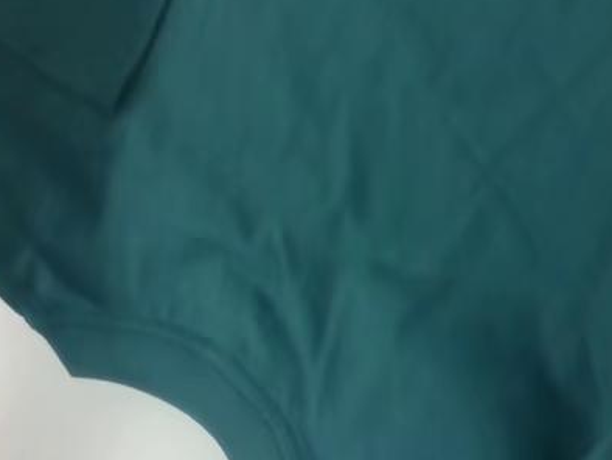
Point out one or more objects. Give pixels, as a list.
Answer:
- shirt [451,151]

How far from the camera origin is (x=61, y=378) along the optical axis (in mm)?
420

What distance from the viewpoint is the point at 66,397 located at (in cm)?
41.6

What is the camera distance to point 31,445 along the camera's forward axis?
0.427 meters

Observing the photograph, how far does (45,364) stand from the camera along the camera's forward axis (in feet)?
1.414

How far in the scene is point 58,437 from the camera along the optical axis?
16.31 inches
